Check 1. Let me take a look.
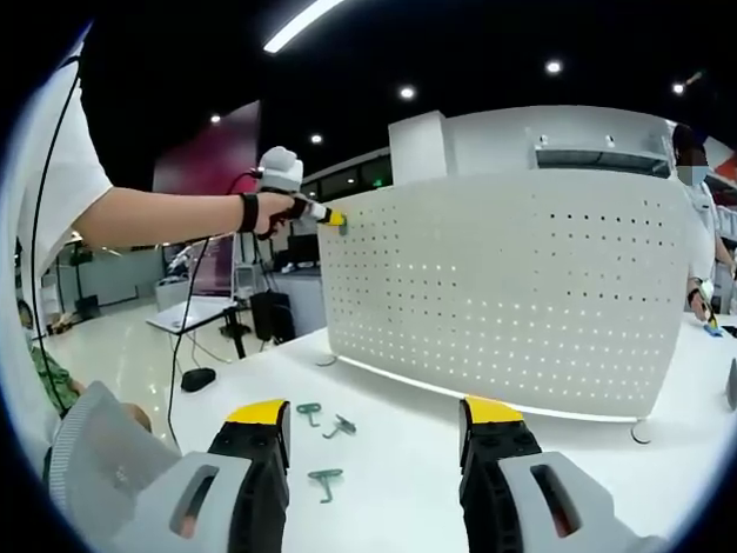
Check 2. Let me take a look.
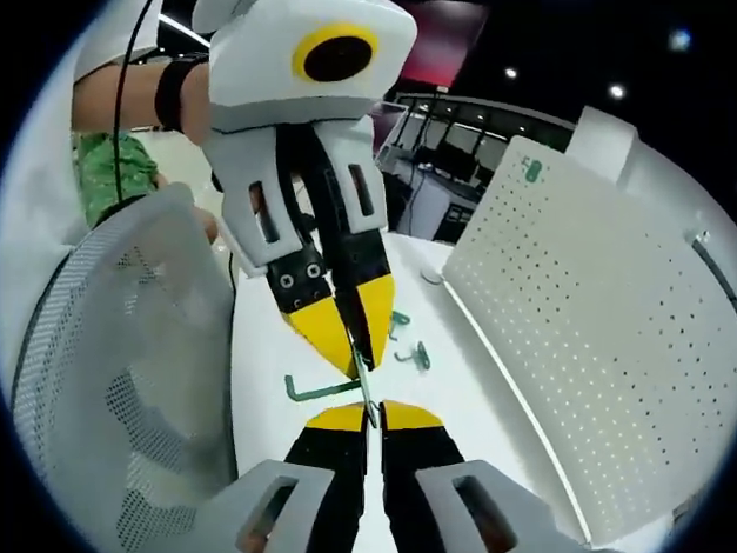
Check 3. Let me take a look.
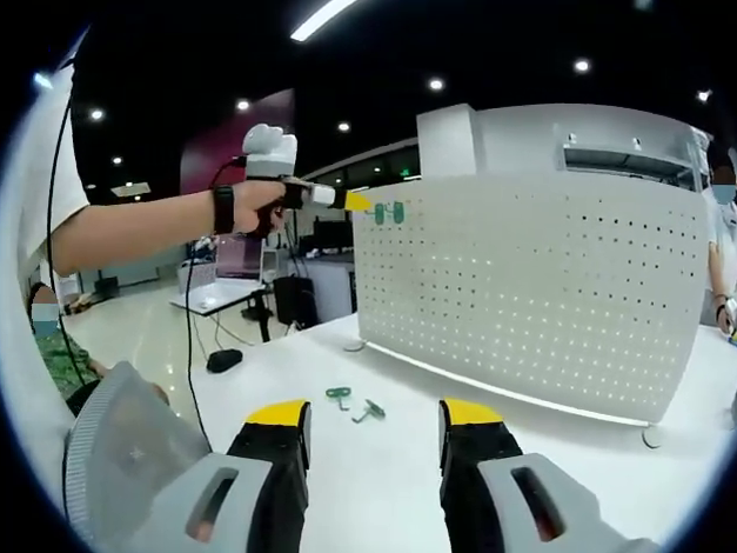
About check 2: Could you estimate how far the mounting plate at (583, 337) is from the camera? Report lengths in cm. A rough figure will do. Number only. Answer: 25
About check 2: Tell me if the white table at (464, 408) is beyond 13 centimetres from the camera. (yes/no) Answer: yes
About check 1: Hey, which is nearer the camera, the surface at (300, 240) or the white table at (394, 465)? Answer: white table at (394, 465)
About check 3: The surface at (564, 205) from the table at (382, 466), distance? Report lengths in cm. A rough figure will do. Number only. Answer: 42
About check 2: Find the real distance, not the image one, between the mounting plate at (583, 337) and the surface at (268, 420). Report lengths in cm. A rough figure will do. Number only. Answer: 41
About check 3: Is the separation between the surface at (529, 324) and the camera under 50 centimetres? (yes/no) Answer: yes
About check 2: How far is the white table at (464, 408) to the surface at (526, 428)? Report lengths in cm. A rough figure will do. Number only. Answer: 13
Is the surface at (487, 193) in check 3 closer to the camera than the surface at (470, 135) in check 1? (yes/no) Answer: yes
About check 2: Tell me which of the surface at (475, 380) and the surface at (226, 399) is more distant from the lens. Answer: surface at (475, 380)
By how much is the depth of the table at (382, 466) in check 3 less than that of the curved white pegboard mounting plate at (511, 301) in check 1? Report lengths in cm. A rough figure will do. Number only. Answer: 7
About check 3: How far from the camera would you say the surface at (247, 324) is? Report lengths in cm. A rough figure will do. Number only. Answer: 283
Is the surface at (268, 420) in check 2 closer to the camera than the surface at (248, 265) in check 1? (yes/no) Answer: yes
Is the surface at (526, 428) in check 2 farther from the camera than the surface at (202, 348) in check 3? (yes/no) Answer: no
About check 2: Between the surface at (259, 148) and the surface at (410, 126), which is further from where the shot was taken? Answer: surface at (410, 126)
